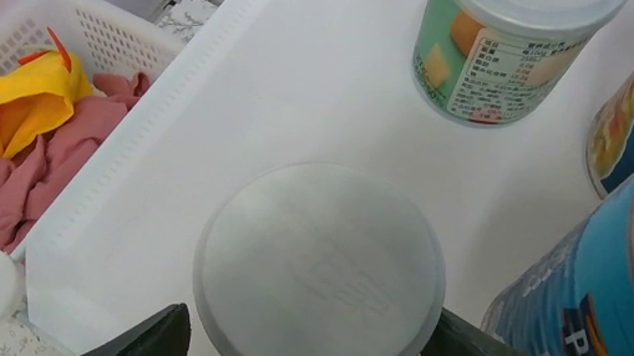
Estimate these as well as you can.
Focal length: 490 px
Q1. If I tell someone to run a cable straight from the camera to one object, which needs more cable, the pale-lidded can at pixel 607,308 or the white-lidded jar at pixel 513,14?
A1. the white-lidded jar

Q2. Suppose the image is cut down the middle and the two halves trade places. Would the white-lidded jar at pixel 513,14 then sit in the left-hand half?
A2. yes

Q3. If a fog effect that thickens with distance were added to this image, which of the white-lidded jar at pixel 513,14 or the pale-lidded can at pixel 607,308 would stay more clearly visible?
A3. the pale-lidded can

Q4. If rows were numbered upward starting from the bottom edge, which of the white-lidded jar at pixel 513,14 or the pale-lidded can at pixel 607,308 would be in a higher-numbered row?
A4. the white-lidded jar

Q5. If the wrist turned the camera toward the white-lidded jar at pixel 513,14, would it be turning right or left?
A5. right

